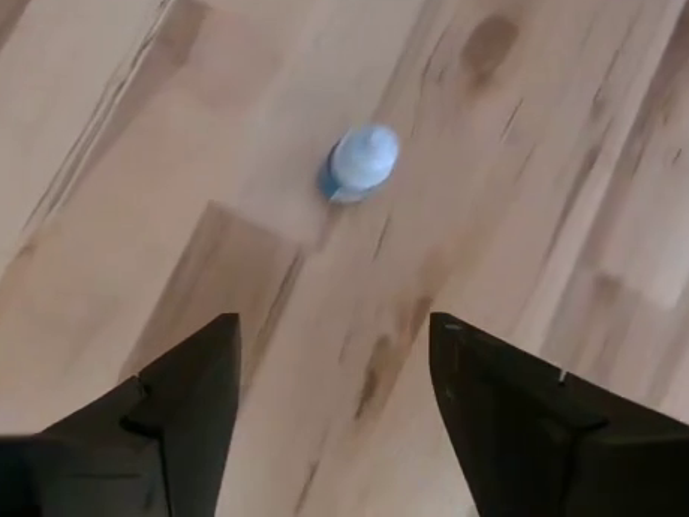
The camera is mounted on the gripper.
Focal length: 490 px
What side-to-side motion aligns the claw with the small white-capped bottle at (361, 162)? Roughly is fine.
0.01 m to the right.
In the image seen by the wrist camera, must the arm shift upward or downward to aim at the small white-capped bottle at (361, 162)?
Up.
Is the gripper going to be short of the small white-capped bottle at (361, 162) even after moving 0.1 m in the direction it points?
No.
